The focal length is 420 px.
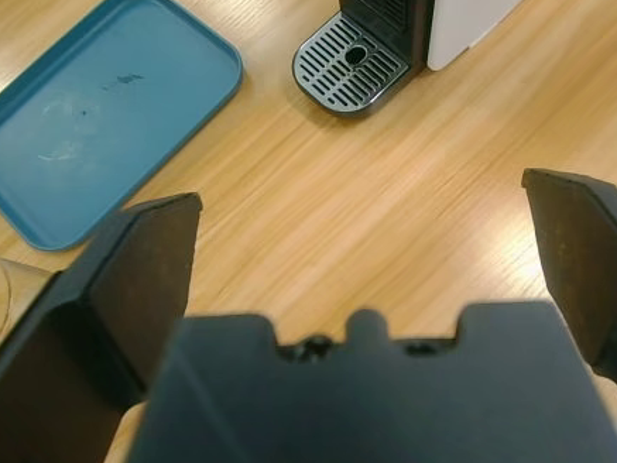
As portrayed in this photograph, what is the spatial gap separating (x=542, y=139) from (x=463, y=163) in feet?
0.227

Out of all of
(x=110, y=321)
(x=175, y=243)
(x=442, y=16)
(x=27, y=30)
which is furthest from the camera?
(x=27, y=30)

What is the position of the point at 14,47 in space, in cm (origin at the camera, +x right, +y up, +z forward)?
(-28.7, 18.2, 44.5)

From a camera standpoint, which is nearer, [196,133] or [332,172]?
[332,172]

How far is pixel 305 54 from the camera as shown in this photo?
1.168 feet

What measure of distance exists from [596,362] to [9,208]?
447mm

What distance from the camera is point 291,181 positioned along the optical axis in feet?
1.173

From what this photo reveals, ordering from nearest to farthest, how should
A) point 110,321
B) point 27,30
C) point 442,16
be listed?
point 110,321 < point 442,16 < point 27,30

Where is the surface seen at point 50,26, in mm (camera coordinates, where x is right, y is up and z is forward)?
(-254, 204, 445)

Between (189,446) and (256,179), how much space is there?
1.069 feet

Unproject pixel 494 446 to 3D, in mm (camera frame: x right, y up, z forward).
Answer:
(19, -22, 41)

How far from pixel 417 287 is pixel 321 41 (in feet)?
0.725

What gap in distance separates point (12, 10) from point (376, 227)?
1.435 ft

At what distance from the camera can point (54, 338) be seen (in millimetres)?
76

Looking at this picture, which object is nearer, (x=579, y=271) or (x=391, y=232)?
(x=579, y=271)

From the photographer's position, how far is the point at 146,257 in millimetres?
97

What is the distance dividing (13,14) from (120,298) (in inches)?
20.07

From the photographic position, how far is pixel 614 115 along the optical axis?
0.319 metres

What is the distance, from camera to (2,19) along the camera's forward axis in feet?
1.502

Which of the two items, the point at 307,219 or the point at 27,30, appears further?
the point at 27,30

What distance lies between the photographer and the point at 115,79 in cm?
41.2

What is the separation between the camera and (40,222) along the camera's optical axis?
388 millimetres

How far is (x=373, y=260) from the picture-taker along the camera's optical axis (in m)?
0.328
